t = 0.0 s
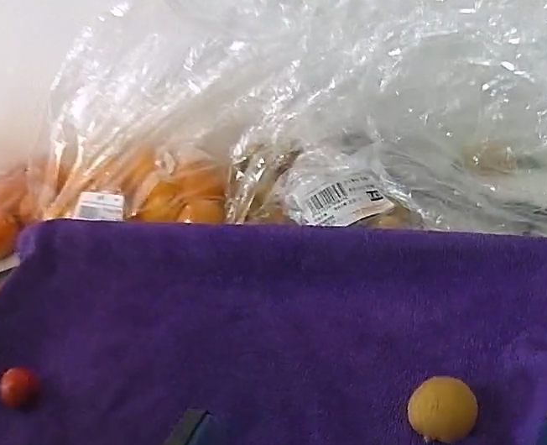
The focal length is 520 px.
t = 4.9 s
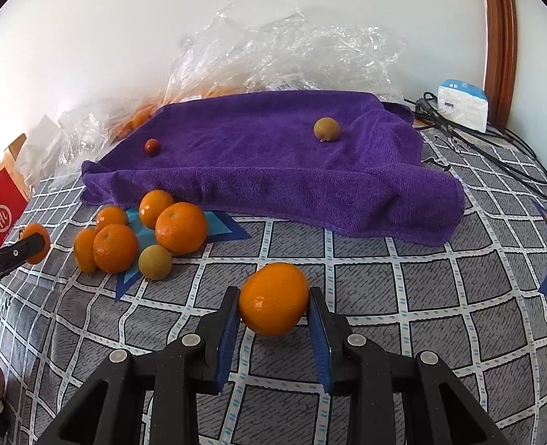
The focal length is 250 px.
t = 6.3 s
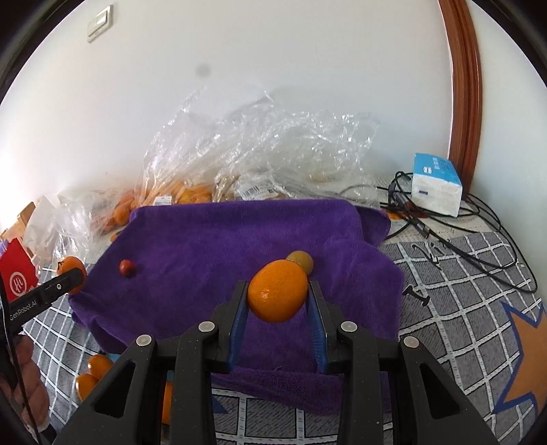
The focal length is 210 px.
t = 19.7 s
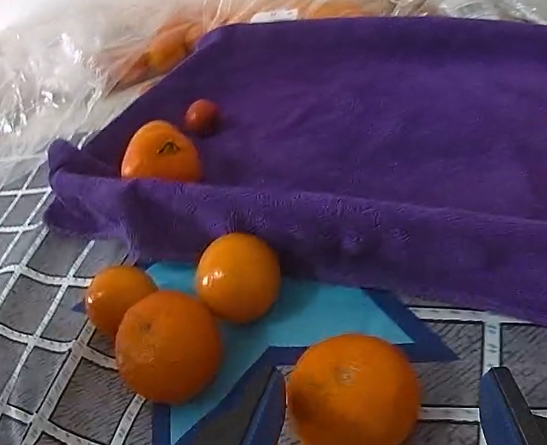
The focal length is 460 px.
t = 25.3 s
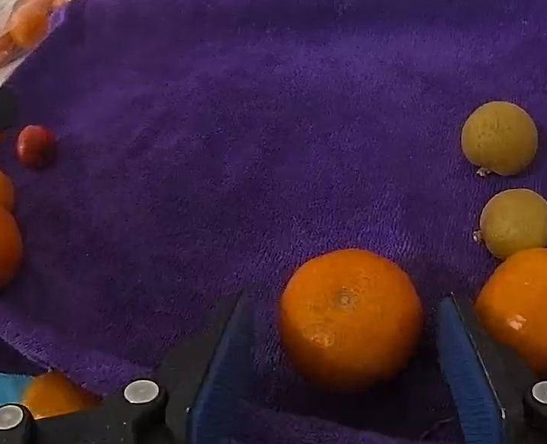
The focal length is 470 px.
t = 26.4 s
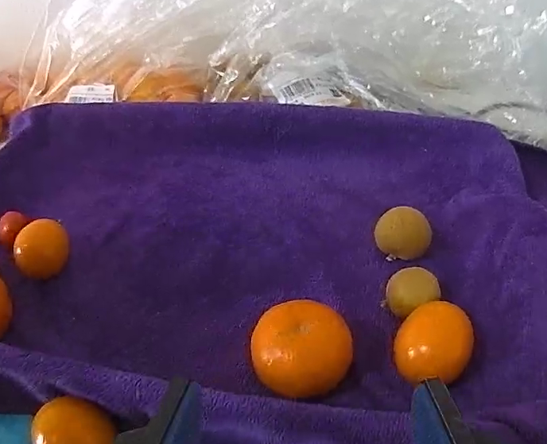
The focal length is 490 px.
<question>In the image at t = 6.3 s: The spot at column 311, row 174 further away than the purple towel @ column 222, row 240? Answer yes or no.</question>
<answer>yes</answer>
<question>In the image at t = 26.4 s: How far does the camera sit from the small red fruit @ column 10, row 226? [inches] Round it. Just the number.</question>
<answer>10</answer>
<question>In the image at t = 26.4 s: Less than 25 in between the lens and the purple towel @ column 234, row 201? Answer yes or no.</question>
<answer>yes</answer>
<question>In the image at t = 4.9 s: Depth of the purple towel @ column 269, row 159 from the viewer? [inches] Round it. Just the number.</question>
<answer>9</answer>
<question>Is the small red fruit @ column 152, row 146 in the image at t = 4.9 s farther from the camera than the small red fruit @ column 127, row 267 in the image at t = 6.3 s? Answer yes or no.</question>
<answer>yes</answer>
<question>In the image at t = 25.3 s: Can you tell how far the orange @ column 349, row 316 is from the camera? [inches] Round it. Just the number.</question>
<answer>5</answer>
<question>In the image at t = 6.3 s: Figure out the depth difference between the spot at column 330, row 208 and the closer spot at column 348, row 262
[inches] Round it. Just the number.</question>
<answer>3</answer>
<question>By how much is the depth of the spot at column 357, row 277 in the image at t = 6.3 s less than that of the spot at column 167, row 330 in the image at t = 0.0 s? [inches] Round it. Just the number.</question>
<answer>5</answer>
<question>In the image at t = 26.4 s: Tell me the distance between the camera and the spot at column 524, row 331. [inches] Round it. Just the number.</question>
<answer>7</answer>
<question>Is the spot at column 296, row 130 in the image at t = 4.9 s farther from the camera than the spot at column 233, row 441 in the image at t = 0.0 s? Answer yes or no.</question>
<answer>yes</answer>
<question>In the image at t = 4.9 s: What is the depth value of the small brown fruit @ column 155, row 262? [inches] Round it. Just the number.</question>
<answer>6</answer>
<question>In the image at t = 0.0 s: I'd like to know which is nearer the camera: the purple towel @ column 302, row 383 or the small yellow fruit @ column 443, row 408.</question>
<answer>small yellow fruit</answer>
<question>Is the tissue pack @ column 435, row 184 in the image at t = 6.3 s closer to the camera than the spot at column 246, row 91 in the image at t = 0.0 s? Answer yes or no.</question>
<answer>yes</answer>
